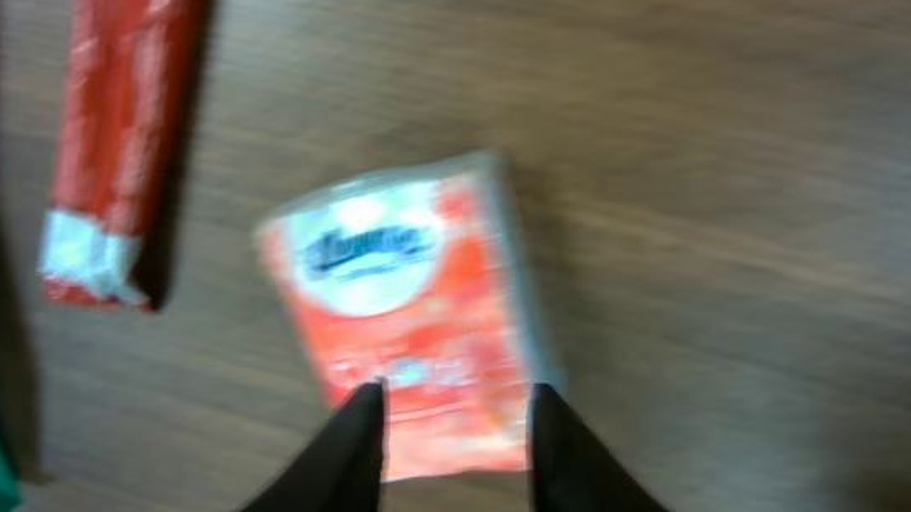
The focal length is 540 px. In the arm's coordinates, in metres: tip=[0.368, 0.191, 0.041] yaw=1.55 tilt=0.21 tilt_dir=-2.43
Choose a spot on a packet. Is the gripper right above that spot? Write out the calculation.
Packet: pixel (404, 304)
Going straight down, the gripper lands at: (474, 331)
Offset right in the image ≈ -0.016 m
Offset up in the image ≈ 0.006 m
Image right, in the arm's axes = (cos(yaw), sin(yaw)) = (cos(1.55), sin(1.55)) = (0.021, 1.000)
Image up, in the arm's axes = (-sin(yaw), cos(yaw)) = (-1.000, 0.021)
Move = offset right × image right + offset up × image up = -0.016 × (0.021, 1.000) + 0.006 × (-1.000, 0.021) = (-0.006, -0.016) m
Target = tip + move = (0.368, 0.191) + (-0.006, -0.016) = (0.362, 0.175) m
Distance to move = √((-0.006)² + (-0.016)²) = 0.017 m
Lined up (within 0.02 m)? 0.017 < 0.02, so yes
